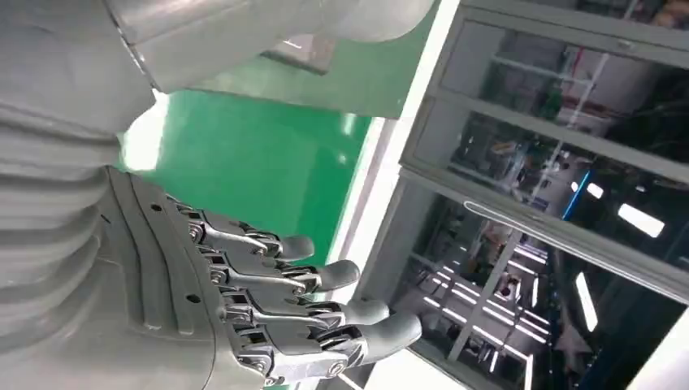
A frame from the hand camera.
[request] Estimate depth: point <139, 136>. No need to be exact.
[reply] 1 foot
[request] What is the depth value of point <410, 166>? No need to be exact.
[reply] 8 feet
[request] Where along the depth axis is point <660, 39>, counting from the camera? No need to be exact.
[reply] 6 feet
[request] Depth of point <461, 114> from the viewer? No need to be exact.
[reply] 8 feet
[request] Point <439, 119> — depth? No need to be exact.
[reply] 8 feet
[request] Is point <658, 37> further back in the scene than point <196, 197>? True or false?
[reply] true
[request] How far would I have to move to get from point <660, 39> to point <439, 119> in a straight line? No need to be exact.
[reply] 4 feet
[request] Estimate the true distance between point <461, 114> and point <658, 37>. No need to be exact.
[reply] 3 feet
